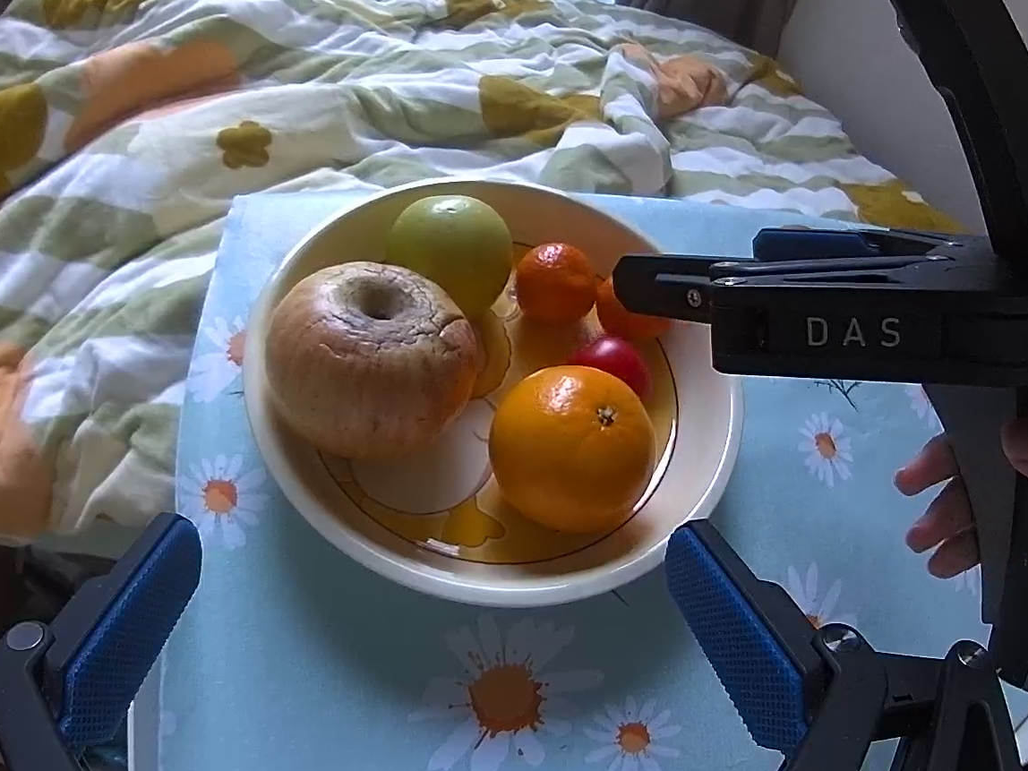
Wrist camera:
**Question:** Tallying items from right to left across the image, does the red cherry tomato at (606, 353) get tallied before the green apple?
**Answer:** Yes

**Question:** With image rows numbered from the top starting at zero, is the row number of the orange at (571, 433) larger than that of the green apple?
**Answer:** Yes

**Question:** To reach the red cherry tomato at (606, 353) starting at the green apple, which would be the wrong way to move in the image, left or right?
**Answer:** Left

